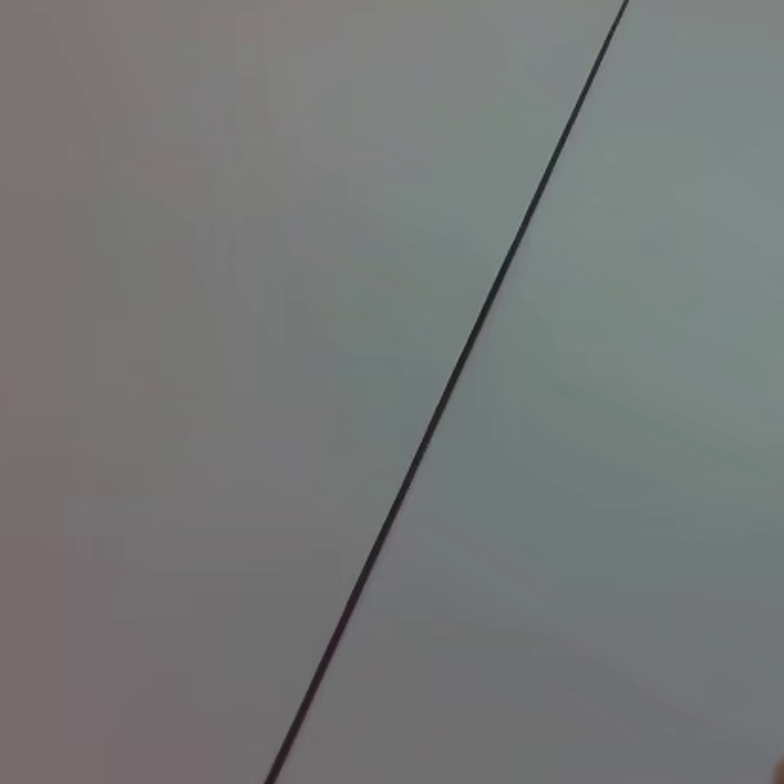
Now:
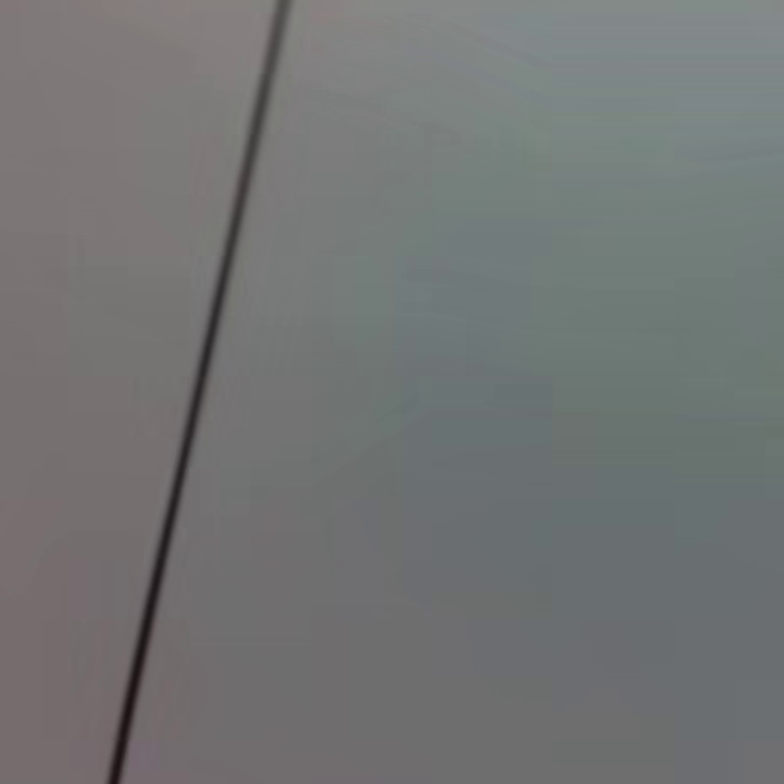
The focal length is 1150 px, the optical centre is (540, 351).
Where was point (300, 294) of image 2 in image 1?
[455, 583]
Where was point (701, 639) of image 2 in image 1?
out of view
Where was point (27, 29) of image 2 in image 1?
[303, 295]
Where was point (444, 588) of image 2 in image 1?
out of view
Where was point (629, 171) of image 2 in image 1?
[759, 543]
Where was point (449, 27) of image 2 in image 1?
[637, 375]
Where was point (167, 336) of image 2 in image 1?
[336, 593]
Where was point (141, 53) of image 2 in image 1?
[385, 338]
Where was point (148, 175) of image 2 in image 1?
[362, 444]
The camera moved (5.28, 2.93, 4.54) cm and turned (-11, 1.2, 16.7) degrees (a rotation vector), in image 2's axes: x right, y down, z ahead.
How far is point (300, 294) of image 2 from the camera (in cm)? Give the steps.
Same point in image 1: (455, 583)
Lens distortion: small
With the camera's turn undone = (455, 583) rotated by (11, -1.2, -16.7) degrees = (470, 380)
Disparity in x = 470 − 300 = 170 px
Pixels from centre = 470 − 540 = -70 px
Depth = (focal length × move right − pixels from centre × move ahead) ÷ disparity = (1150 × 5.28 − (-70) × 4.54) ÷ 170 = (6072 − (-317.8)) ÷ 170 = 6389.8 ÷ 170 = 37.6 cm
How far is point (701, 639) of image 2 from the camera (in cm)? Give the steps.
Same point in image 1: out of view, so can't triangulate
Depth ≈ 38.8 cm
